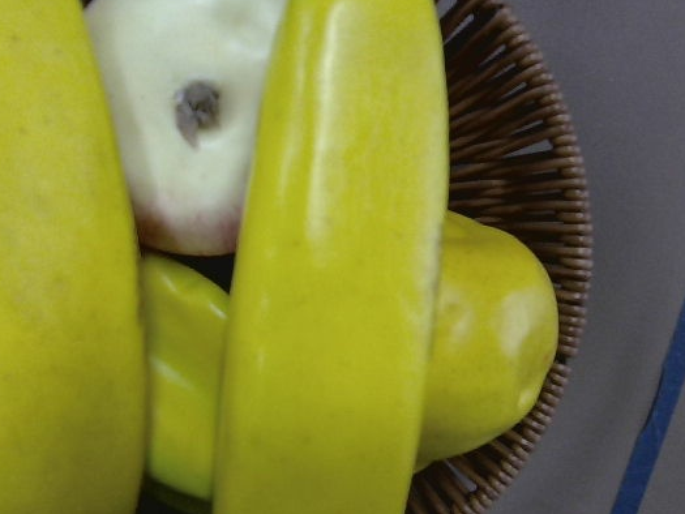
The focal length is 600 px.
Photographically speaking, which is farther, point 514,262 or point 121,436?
point 514,262

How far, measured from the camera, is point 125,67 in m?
0.136

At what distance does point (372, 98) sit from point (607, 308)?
6.19 inches

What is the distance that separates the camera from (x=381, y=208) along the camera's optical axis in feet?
0.364

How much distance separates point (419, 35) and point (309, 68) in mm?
23

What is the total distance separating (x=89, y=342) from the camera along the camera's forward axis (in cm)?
11.6

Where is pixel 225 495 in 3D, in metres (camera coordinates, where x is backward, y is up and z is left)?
(-0.117, -0.047, 0.023)

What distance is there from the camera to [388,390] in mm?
112

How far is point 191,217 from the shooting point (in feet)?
0.473

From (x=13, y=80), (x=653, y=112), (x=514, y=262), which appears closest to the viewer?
(x=13, y=80)

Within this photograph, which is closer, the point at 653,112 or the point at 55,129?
the point at 55,129

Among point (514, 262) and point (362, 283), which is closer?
point (362, 283)

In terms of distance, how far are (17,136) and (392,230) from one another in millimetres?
71

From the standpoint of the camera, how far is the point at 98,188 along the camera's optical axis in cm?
11.7

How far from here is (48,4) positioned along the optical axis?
113mm

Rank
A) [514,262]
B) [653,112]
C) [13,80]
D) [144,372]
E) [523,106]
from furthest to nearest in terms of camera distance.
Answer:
[653,112]
[523,106]
[514,262]
[144,372]
[13,80]

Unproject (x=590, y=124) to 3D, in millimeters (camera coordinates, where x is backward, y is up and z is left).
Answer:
(-219, 47, -88)

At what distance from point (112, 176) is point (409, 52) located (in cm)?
6.4

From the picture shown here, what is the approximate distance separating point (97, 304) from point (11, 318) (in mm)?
15

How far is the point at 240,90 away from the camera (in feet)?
0.456

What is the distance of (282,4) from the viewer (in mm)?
143

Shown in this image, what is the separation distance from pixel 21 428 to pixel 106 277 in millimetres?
32

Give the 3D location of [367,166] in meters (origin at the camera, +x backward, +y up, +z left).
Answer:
(-0.110, 0.017, -0.004)
